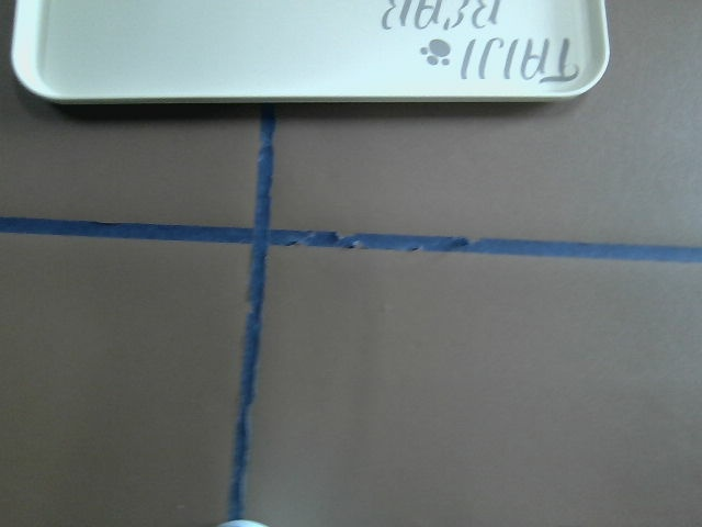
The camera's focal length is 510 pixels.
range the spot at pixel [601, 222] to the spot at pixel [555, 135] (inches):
2.5
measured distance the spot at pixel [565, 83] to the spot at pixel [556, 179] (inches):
2.6
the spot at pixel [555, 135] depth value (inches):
13.1
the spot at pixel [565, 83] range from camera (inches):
13.2
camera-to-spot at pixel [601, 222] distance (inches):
12.8
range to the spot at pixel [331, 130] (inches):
12.9
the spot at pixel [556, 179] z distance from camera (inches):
12.9
